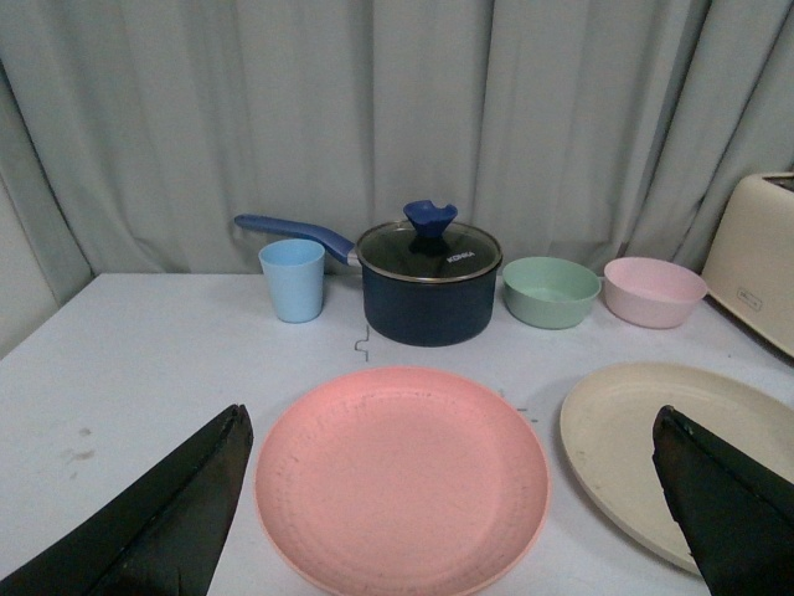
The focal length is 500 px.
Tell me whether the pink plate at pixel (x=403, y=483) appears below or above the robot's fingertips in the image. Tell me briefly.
The pink plate at pixel (x=403, y=483) appears below the robot's fingertips in the image.
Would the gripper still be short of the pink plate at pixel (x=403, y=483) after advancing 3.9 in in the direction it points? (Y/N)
Y
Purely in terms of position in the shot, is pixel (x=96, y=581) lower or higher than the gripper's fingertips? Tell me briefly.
Pixel (x=96, y=581) is lower in the shot.
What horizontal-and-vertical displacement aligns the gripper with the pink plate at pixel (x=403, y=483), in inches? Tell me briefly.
0.1 in to the left and 10.1 in down, roughly.
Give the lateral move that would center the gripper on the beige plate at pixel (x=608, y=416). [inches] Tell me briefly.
About 7.4 in to the right.
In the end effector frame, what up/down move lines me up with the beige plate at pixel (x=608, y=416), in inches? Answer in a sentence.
You need 9.8 in down.
